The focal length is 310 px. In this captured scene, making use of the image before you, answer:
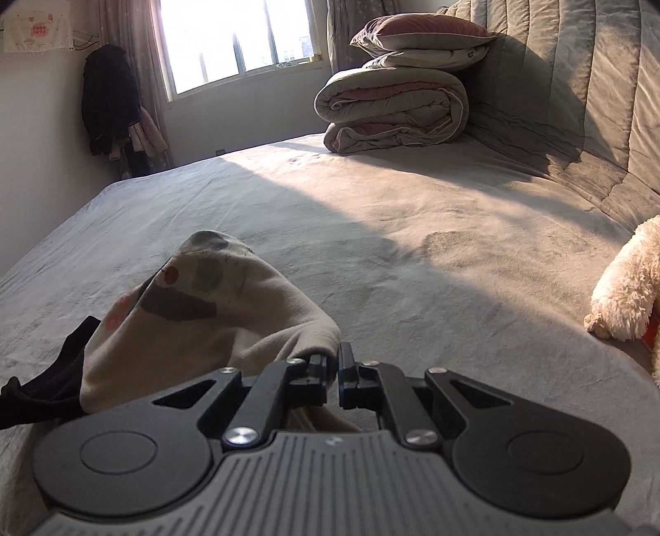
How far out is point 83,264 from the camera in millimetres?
609

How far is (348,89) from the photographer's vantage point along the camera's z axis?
858 millimetres

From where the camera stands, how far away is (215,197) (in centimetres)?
79.5

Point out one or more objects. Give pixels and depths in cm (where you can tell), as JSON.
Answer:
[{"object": "pillow", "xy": [421, 31], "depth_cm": 71.0}, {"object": "cream printed garment", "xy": [214, 304]}, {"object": "padded headboard", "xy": [599, 103]}, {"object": "folded duvet", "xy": [392, 112], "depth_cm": 88.8}, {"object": "fluffy white plush toy", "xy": [630, 285]}]

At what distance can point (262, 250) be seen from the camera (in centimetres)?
48.6

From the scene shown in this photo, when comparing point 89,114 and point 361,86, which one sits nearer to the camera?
point 361,86

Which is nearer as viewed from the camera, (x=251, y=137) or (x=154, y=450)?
(x=154, y=450)

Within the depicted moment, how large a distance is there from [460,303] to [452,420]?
0.27m

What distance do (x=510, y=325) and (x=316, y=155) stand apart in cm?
88.7

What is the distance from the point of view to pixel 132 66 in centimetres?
176.5

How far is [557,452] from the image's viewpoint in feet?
0.14

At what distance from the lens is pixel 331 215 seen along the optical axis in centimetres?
55.1

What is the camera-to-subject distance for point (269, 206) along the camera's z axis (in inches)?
25.69

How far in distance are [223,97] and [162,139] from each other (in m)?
0.63

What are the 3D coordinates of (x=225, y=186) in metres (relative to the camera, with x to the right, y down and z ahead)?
(-0.328, -0.273, 0.886)

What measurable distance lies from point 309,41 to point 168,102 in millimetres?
1320

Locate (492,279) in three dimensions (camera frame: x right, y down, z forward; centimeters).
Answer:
(19.3, 0.6, 33.3)

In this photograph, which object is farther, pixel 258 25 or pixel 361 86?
pixel 258 25
